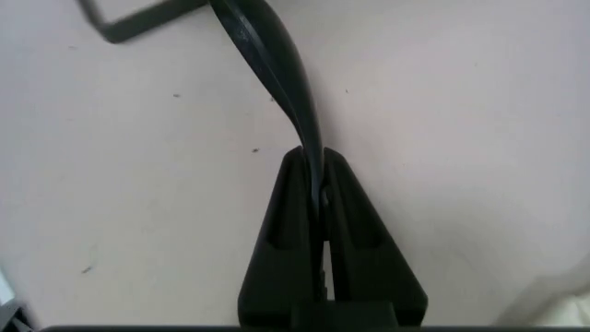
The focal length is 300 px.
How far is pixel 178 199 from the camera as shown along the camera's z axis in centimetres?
14.3

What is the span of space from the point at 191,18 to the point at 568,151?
8.53 inches

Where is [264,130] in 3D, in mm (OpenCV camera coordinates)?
(-14, -19, 152)

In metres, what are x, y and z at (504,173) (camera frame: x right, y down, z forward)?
(0.110, 0.003, 0.151)

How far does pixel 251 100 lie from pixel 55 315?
0.13m

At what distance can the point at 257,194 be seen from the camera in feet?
0.47

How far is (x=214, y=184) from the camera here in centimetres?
14.5

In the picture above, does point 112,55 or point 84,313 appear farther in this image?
point 112,55

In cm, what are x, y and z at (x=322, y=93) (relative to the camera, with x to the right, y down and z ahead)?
(1.7, -3.9, 15.8)

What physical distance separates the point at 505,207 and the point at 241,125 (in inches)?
5.45

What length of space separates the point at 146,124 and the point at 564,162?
0.715ft

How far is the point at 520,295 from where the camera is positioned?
0.14 meters

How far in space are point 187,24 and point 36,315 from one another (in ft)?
0.52

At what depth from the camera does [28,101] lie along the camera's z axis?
15.4 centimetres

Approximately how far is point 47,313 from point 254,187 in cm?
10.5

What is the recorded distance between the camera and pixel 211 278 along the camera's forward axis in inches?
5.31

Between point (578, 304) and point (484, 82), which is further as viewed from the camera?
point (484, 82)

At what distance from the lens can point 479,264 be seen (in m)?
0.14

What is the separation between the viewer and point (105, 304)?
5.18 inches

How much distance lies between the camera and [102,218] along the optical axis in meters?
0.14
